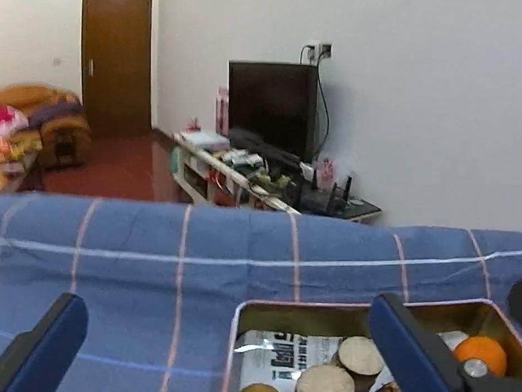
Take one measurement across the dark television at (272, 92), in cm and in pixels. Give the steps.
Real size: about 42.0 cm
Edge pixels: (271, 144), (274, 62)
Apparent size = sqrt((274 - 271)^2 + (144 - 62)^2) = 82 px
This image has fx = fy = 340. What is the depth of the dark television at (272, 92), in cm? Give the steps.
Distance from the camera = focal length * real size / apparent size = 340 * 42.0 / 82 = 174.1 cm
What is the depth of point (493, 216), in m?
0.845
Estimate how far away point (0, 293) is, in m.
0.246
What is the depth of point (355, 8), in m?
1.226
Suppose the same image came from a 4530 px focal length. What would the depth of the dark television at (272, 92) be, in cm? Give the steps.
Distance from the camera = focal length * real size / apparent size = 4530 * 42.0 / 82 = 2320.2 cm
